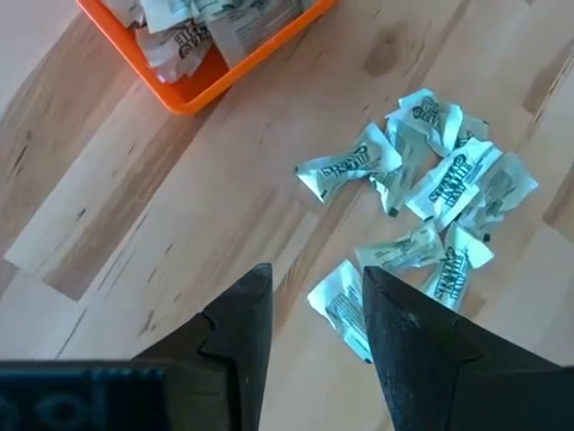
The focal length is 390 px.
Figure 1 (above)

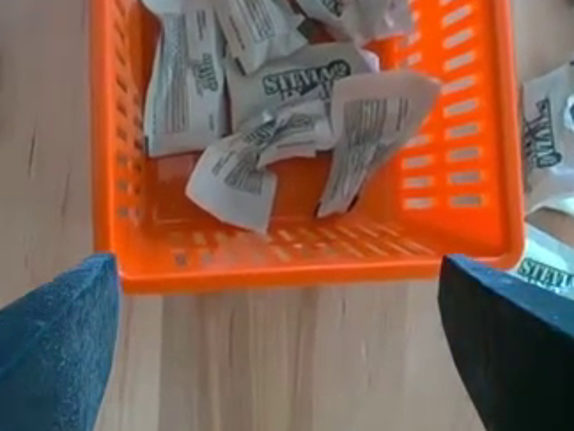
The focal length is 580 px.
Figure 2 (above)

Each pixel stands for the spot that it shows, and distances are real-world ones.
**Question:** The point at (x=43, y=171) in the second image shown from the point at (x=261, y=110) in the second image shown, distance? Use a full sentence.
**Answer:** The point at (x=261, y=110) in the second image shown lies at a distance from the point at (x=43, y=171) in the second image shown of about 7.7 cm.

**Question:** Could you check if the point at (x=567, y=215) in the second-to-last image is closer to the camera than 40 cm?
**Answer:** Yes

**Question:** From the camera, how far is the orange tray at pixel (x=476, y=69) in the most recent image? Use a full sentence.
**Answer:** The estimated depth of the orange tray at pixel (x=476, y=69) in the most recent image from the camera is 17.1 cm.

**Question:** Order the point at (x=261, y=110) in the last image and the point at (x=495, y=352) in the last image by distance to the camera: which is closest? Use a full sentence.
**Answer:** Out of the point at (x=261, y=110) in the last image and the point at (x=495, y=352) in the last image, closest to the camera is the point at (x=495, y=352) in the last image.

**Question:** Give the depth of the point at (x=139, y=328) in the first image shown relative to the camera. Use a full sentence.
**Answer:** The camera depth at the point at (x=139, y=328) in the first image shown is 21.2 cm.

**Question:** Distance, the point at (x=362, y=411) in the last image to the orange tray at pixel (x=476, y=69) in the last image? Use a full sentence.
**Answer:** The Euclidean distance from the point at (x=362, y=411) in the last image to the orange tray at pixel (x=476, y=69) in the last image measures 12.2 cm.

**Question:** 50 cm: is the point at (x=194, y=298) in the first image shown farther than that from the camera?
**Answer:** No

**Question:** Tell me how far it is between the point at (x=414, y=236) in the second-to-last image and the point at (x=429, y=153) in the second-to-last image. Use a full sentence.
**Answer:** Between the point at (x=414, y=236) in the second-to-last image and the point at (x=429, y=153) in the second-to-last image, the distance is 5.4 cm.

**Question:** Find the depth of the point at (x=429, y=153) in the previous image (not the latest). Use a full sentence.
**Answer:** From the lens, the point at (x=429, y=153) in the previous image (not the latest) is about 24.6 cm away.

